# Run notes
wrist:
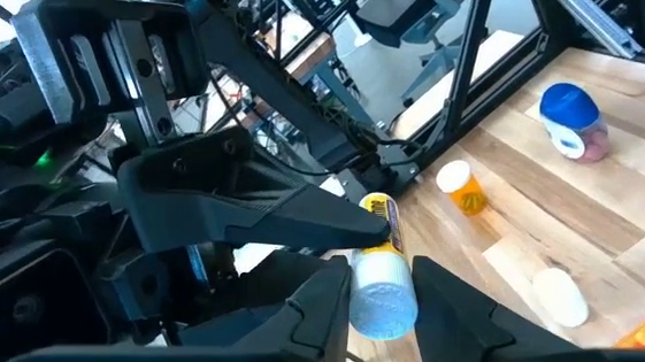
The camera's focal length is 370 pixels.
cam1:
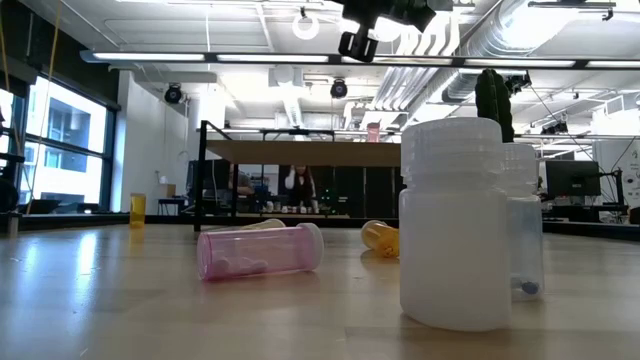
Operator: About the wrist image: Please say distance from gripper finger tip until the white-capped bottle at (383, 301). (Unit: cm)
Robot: 1.3 centimetres
